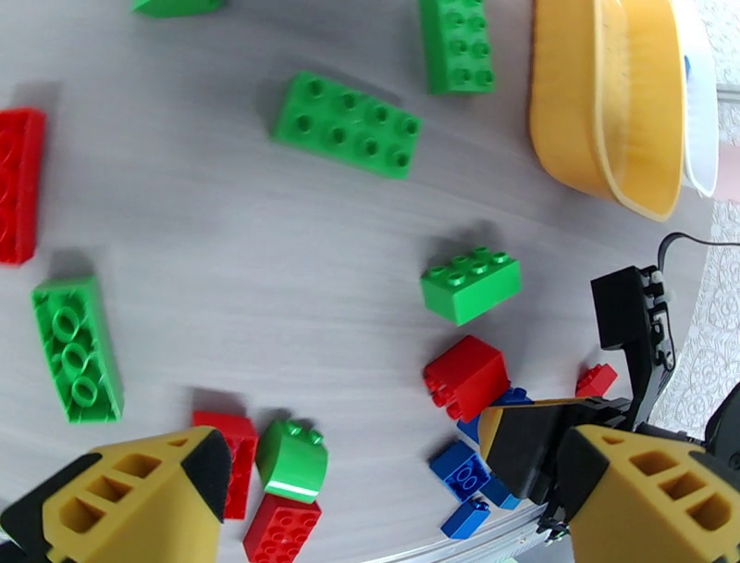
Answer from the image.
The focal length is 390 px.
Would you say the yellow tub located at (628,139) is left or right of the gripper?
right
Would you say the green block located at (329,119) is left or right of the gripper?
left
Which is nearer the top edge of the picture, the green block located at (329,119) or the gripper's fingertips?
the green block located at (329,119)
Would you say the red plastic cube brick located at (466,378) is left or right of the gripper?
right
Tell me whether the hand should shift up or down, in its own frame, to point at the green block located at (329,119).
up
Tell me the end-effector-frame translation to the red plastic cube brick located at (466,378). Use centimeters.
right by 4.7, down by 6.8, forward by 10.6
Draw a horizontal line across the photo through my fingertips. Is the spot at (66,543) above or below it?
below
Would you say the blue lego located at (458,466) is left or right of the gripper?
right
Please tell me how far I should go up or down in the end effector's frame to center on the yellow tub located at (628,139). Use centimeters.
up by 6.3
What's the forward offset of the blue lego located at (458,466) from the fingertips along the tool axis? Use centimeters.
9.8
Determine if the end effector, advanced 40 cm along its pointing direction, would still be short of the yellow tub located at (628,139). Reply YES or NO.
NO
